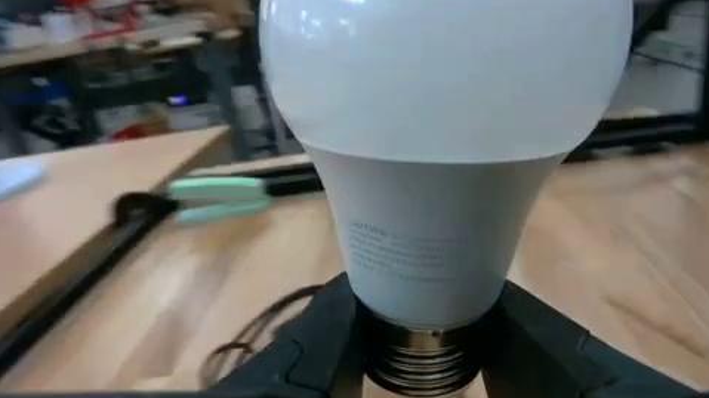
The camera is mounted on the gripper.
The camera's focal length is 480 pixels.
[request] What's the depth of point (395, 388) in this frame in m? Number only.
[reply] 0.089
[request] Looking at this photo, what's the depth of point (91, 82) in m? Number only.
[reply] 2.942
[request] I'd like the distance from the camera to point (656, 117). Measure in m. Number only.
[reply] 0.637
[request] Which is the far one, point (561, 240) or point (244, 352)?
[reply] point (561, 240)
